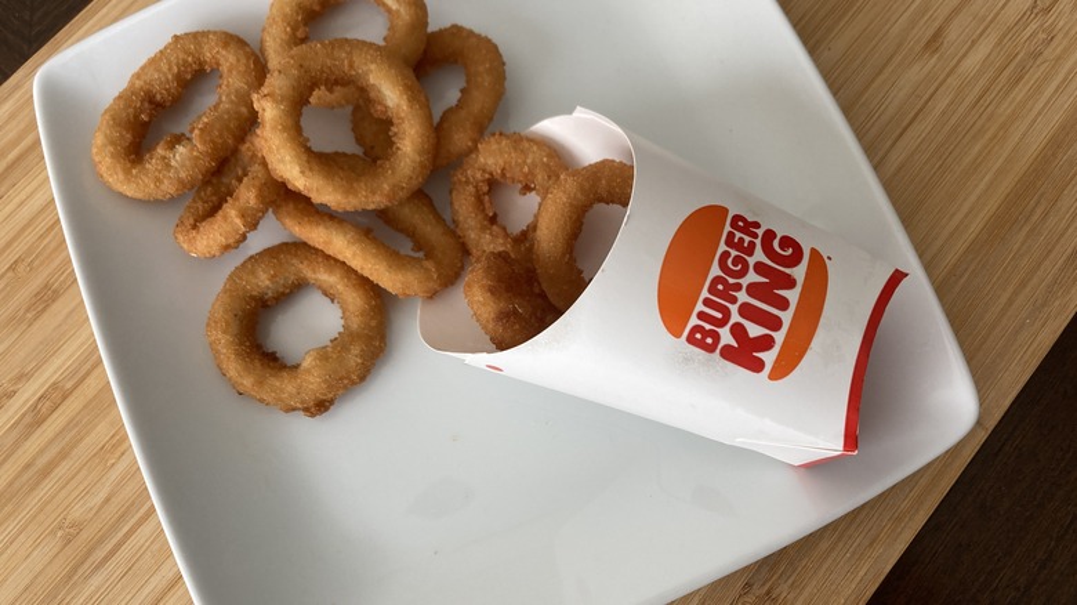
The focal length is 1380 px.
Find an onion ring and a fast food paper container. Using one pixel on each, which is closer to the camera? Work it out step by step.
Onion ring: at (377, 250), depth ≈ 41.4 cm
Fast food paper container: at (700, 308), depth ≈ 36.2 cm
Compare the depths: 36.2 < 41.4
Answer: fast food paper container
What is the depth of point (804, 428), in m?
0.374
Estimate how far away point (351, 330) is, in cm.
41.9
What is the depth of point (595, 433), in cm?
41.7
